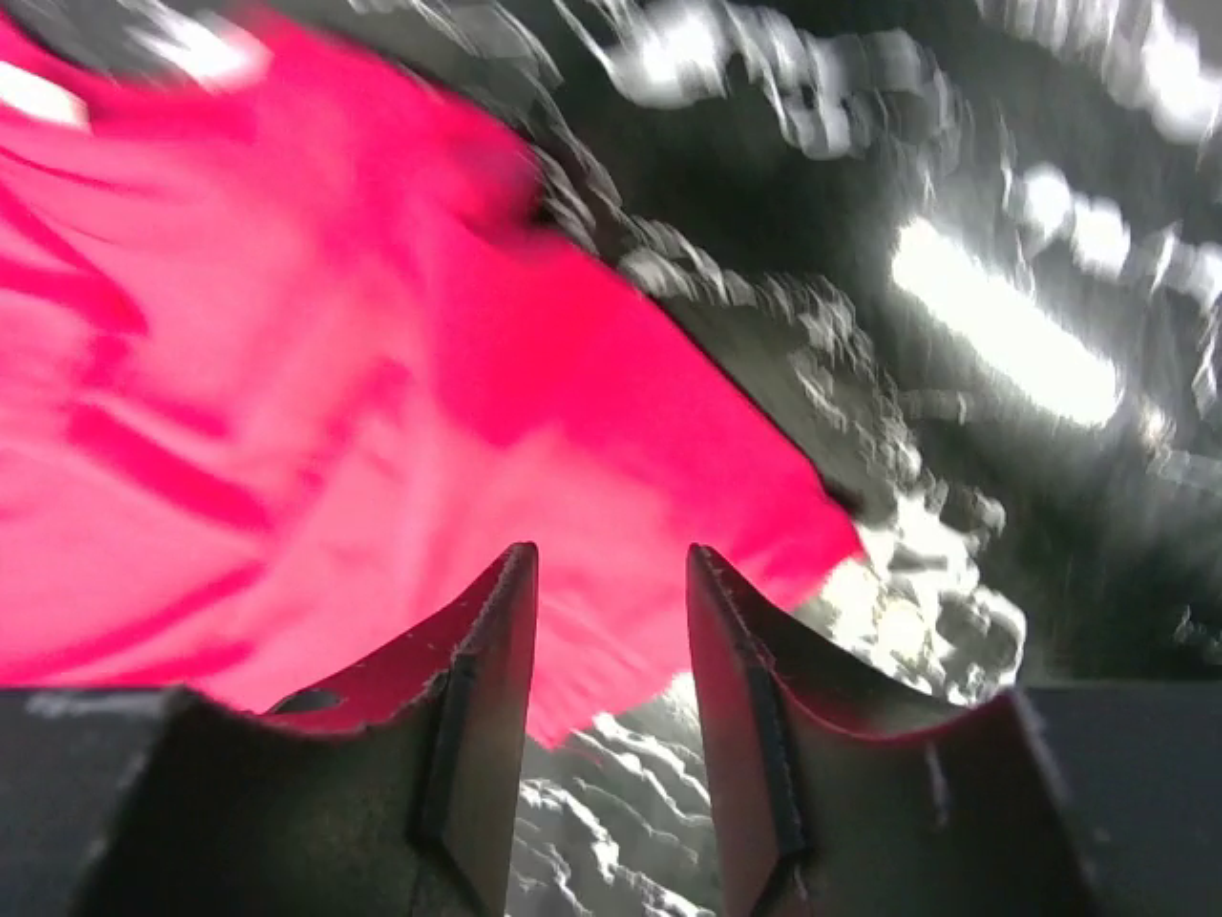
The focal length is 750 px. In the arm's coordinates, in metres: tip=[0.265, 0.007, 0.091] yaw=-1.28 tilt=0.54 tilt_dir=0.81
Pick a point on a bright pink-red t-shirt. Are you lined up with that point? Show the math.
Bright pink-red t-shirt: pixel (308, 373)
Going straight down, the gripper lands at: (694, 422)
Gap right in the picture ≈ -0.132 m
Gap up in the picture ≈ 0.007 m
Picture right, in the arm's axes = (cos(yaw), sin(yaw)) = (cos(-1.28), sin(-1.28)) = (0.287, -0.958)
Picture up, in the arm's axes = (-sin(yaw), cos(yaw)) = (0.958, 0.287)
Move = gap right · picture right + gap up · picture up = -0.132 · (0.287, -0.958) + 0.007 · (0.958, 0.287) = (-0.031, 0.128) m
Target = tip + move = (0.265, 0.007) + (-0.031, 0.128) = (0.234, 0.135) m
Distance to move = √((-0.031)² + 0.128²) = 0.132 m
Lined up (within 0.02 m)? 0.132 ≥ 0.02, so no
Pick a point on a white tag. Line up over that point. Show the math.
White tag: pixel (35, 96)
Going straight down, the gripper lands at: (694, 422)
Gap right in the picture ≈ -0.214 m
Gap up in the picture ≈ 0.094 m
Picture right, in the arm's axes = (cos(yaw), sin(yaw)) = (cos(-1.28), sin(-1.28)) = (0.287, -0.958)
Picture up, in the arm's axes = (-sin(yaw), cos(yaw)) = (0.958, 0.287)
Move = gap right · picture right + gap up · picture up = -0.214 · (0.287, -0.958) + 0.094 · (0.958, 0.287) = (0.029, 0.232) m
Target = tip + move = (0.265, 0.007) + (0.029, 0.232) = (0.294, 0.239) m
Distance to move = √(0.029² + 0.232²) = 0.234 m
Already lined up (within 0.02 m)? 0.234 ≥ 0.02, so no
